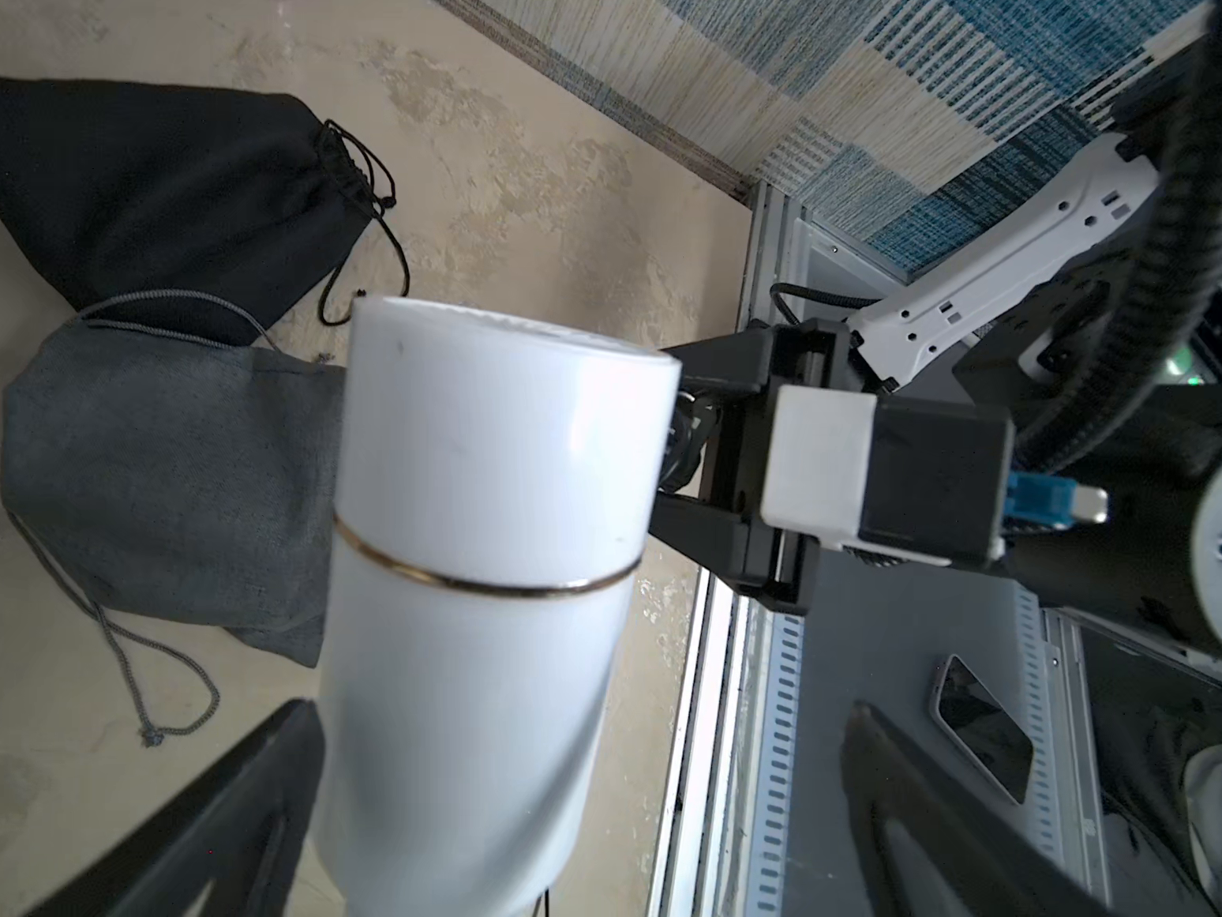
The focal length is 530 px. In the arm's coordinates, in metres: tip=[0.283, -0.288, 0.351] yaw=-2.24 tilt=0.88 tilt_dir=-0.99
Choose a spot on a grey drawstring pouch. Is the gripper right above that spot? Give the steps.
Grey drawstring pouch: at (170, 437)
Spot straight below the gripper: (585, 729)
Offset right in the picture ~ -0.160 m
Offset up in the picture ~ 0.118 m
Picture right, in the arm's axes = (cos(yaw), sin(yaw)) = (cos(-2.24), sin(-2.24)) = (-0.620, -0.784)
Picture up, in the arm's axes = (-sin(yaw), cos(yaw)) = (0.784, -0.620)
Move = offset right * picture right + offset up * picture up = -0.160 * (-0.620, -0.784) + 0.118 * (0.784, -0.620) = (0.192, 0.052) m
Goal = tip + move = (0.283, -0.288) + (0.192, 0.052) = (0.475, -0.236) m
Length of the move = sqrt(0.192**2 + 0.052**2) = 0.199 m
Lined up (within 0.02 m)? 0.199 >= 0.02, so no
